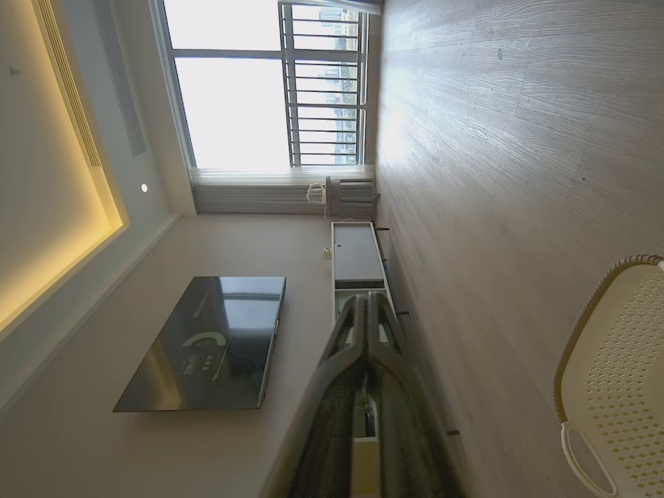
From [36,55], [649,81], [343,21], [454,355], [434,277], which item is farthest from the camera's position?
[343,21]

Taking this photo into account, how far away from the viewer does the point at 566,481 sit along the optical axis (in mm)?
694

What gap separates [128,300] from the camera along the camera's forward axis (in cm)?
297.8

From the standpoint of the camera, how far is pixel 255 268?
3.165 m

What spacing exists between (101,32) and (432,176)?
11.845 ft

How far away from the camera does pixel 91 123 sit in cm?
312.7

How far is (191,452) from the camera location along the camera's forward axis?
1.772m

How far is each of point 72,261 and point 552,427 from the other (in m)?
3.515

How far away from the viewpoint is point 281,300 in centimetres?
261.6

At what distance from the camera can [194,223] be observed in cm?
413.6

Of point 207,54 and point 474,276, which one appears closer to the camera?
point 474,276

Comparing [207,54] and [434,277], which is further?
[207,54]

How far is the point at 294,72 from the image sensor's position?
3.852 metres

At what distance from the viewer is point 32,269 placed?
266.3 centimetres

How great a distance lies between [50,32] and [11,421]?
9.330 ft

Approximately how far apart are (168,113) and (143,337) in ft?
8.497

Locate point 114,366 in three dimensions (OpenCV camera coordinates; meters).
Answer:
(-1.431, 0.776, 2.368)

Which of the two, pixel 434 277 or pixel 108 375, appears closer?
pixel 434 277

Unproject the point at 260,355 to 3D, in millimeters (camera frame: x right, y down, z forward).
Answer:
(-435, 655, 2151)

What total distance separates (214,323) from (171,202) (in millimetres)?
2480

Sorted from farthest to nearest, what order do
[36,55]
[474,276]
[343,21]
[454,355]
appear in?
[343,21] → [36,55] → [454,355] → [474,276]

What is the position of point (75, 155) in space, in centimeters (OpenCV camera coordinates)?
(-223.5, -82.2, 314.3)

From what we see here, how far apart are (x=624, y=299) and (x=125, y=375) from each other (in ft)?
8.630
